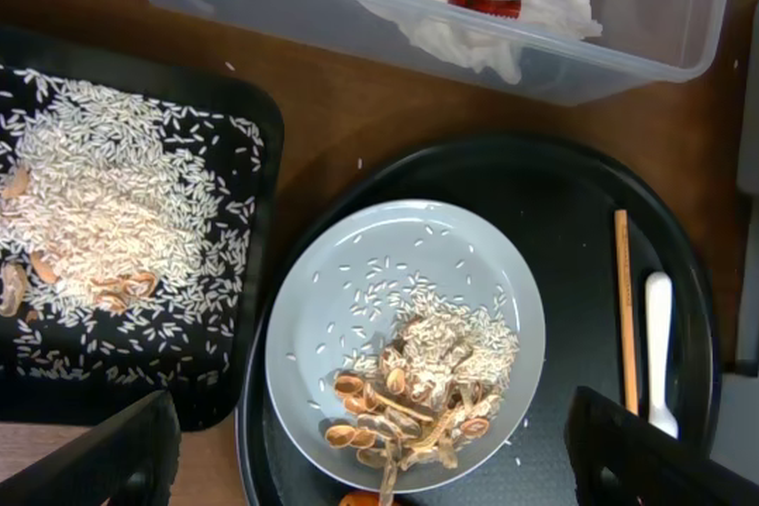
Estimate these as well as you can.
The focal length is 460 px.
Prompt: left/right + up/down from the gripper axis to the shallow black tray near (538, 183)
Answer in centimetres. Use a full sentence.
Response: In the end effector's frame, pointing the fingers straight at the shallow black tray near (538, 183) calls for a shift of 11.8 centimetres to the right and 2.8 centimetres down.

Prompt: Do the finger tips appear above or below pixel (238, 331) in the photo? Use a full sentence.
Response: The finger tips appear below pixel (238, 331) in the photo.

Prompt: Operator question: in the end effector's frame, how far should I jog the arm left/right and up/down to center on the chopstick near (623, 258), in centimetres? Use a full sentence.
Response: The in-plane displacement from the gripper axis to the chopstick near (623, 258) amounts to 18.8 centimetres to the right and 8.3 centimetres down.

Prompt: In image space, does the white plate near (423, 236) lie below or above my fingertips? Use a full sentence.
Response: The white plate near (423, 236) appears above the fingertips in the 2D image.

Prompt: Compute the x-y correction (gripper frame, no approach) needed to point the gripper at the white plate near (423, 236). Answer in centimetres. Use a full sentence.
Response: The alignment correction needed for the white plate near (423, 236) in the gripper's frame is 3.2 centimetres to the right and 5.1 centimetres down.

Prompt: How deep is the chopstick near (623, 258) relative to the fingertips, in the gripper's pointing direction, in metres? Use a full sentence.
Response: The fingertips would draw level with the chopstick near (623, 258) after a forward move of 0.238 metres.

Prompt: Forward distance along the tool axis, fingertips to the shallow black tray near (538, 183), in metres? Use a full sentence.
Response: The remaining forward travel before the fingers are even with the shallow black tray near (538, 183) is 0.248 metres.

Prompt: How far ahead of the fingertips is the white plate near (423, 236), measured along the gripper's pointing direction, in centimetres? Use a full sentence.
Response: Along the tool axis, the white plate near (423, 236) sits beyond the tool tip by 20.7 centimetres.

